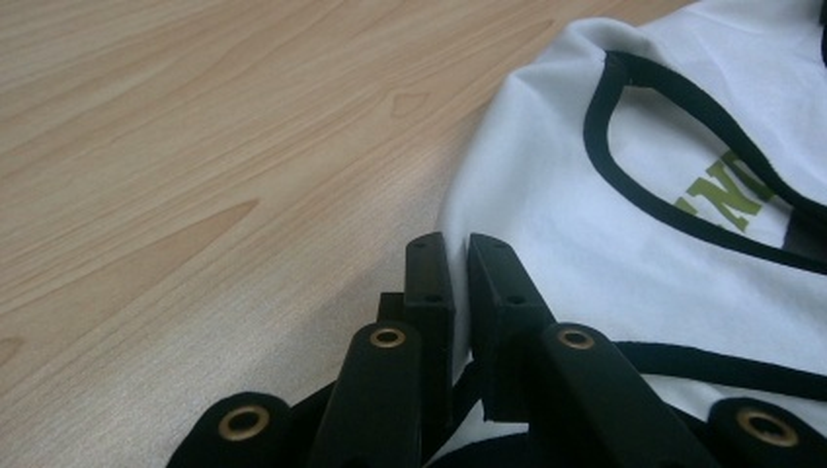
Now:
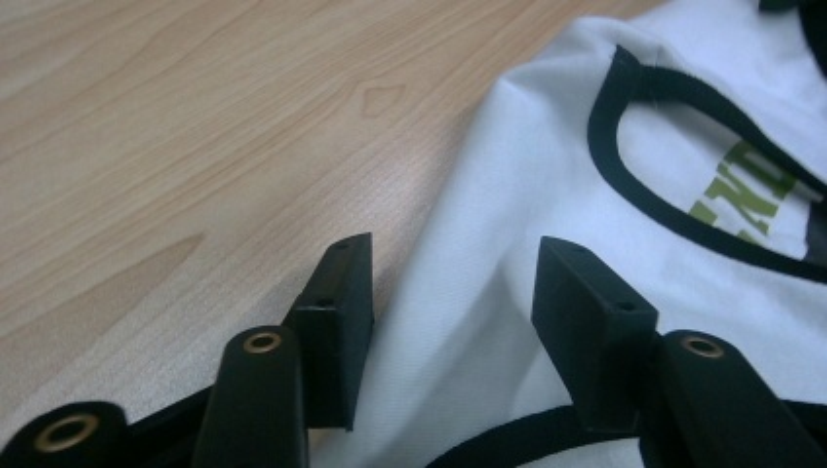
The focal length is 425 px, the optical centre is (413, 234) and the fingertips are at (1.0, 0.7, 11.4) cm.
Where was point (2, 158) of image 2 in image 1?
[116, 137]
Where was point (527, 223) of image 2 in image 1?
[525, 207]
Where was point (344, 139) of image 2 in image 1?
[375, 133]
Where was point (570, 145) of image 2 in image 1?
[567, 140]
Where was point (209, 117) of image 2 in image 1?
[269, 113]
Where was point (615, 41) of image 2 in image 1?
[607, 39]
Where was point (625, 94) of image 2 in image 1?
[616, 89]
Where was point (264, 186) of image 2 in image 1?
[308, 166]
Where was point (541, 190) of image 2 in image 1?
[539, 179]
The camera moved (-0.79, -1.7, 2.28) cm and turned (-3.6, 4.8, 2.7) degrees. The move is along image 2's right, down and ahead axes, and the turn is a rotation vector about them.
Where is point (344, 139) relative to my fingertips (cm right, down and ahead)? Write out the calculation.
Match in image 1: (375, 133)
Lens distortion: small
Corrected for the turn = (375, 133) rotated by (3.6, -4.8, -2.7) degrees = (332, 106)
Shift in y = 106 - 139 = -33 px
Pixels from centre = 106 - 234 = -128 px
Depth = (focal length * move down - pixels from centre * move ahead) / shift = (425 * (-1.7) - (-128) * 2.28) / (-33) = (-722.5 - (-291.84)) / (-33) = -430.66 / (-33) = 13.1 cm
Right of the camera = (x - centre x) * depth / focal length = (344 - 413) * 13.1 / 425 = -2.1 cm
Down from the camera = (y - centre y) * depth / focal length = (139 - 234) * 13.1 / 425 = -2.9 cm
From the fingertips = (right, down, depth) - fingertips = (-2.1, -2.9, 13.1) - (1.0, 0.7, 11.4) = (-3.1, -3.6, 1.7) cm
Between the fingers? no
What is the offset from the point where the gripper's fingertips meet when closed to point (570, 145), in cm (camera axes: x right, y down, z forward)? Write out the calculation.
Match in image 1: (567, 140)
Lens distortion: small
Corrected for the turn = (567, 140) rotated by (3.6, -4.8, -2.7) degrees = (525, 108)
Shift in x = 525 - 570 = -45 px
Pixels from centre = 525 - 413 = 112 px
Depth = (focal length * move right - pixels from centre * move ahead) / shift = (425 * (-0.79) - 112 * 2.28) / (-45) = (-335.75 - 255.36) / (-45) = -591.11 / (-45) = 13.1 cm
Right of the camera = (x - centre x) * depth / focal length = (570 - 413) * 13.1 / 425 = 4.8 cm
Down from the camera = (y - centre y) * depth / focal length = (145 - 234) * 13.1 / 425 = -2.7 cm
From the fingertips = (right, down, depth) - fingertips = (4.8, -2.7, 13.1) - (1.0, 0.7, 11.4) = (3.8, -3.4, 1.7) cm
Between the fingers? no
